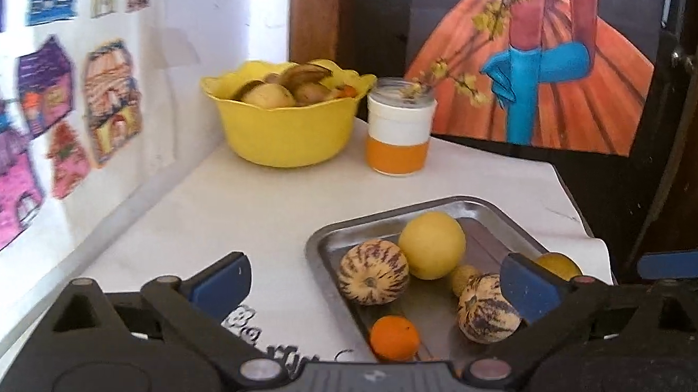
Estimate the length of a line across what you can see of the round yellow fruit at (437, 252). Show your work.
Physical size: about 5.4 cm
Edges: (419, 215), (448, 275)
Size in the image = sqrt((448 - 419)^2 + (275 - 215)^2) = 67 px
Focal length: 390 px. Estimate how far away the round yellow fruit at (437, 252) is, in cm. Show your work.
Depth = focal length * physical size / size in the image = 390 * 5.4 / 67 = 31.4 cm
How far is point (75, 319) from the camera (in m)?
0.067
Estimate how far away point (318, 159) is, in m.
0.458
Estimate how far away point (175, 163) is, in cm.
40.8
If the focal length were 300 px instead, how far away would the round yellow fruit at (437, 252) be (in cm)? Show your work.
Depth = focal length * physical size / size in the image = 300 * 5.4 / 67 = 24.2 cm
